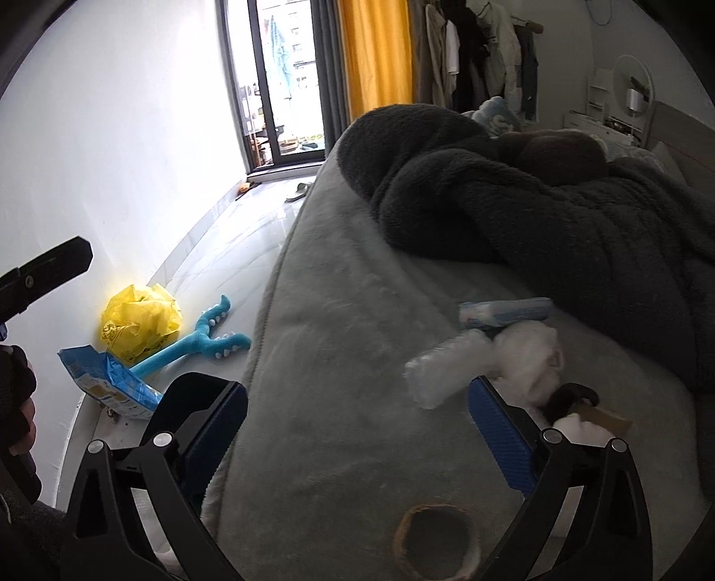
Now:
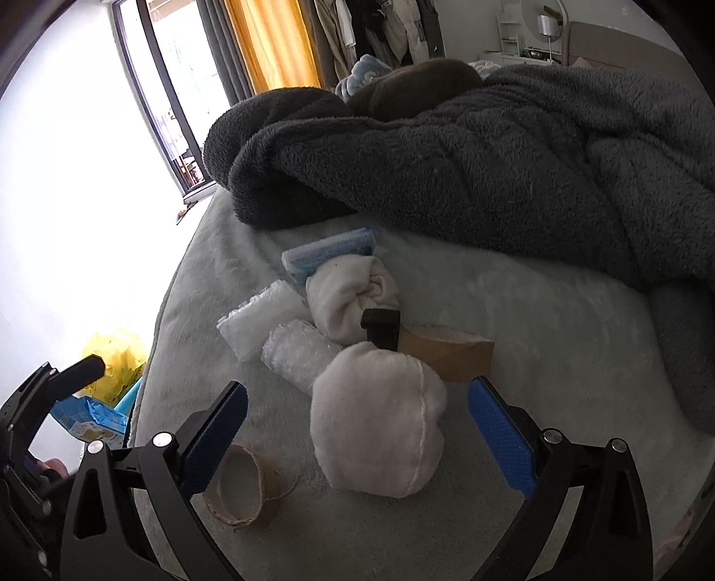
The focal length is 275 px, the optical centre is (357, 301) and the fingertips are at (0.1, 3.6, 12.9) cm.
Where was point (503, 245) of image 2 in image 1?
[621, 336]
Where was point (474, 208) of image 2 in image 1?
[613, 300]
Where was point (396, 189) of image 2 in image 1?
[564, 265]
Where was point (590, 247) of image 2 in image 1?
[675, 353]
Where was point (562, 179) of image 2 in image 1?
[671, 292]
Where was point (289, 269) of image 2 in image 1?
[485, 320]
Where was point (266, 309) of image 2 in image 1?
[469, 359]
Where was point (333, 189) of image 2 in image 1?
[510, 244]
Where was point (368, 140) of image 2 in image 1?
[549, 207]
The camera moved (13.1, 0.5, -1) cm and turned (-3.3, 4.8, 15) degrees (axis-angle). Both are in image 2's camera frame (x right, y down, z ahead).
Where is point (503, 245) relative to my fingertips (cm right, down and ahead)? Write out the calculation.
Match in image 1: (621, 336)
Lens distortion: too large to triangulate
Depth by eye ≈ 22.4 cm
Right of the camera ≈ 13.5 cm
Down from the camera ≈ -5.2 cm
Offset = (right, down, depth) − fingertips = (13.5, -5.2, 22.4) − (0.1, 3.6, 12.9) = (13.4, -8.8, 9.5) cm
Would the fingertips close on that exact spot? no
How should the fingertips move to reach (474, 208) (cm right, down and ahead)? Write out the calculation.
Match in image 1: (613, 300)
Lens distortion: too large to triangulate
Depth by eye ≈ 21.8 cm
Right of the camera ≈ 10.4 cm
Down from the camera ≈ -8.3 cm
Offset = (right, down, depth) − fingertips = (10.4, -8.3, 21.8) − (0.1, 3.6, 12.9) = (10.3, -11.9, 8.9) cm
Would the fingertips close on that exact spot? no
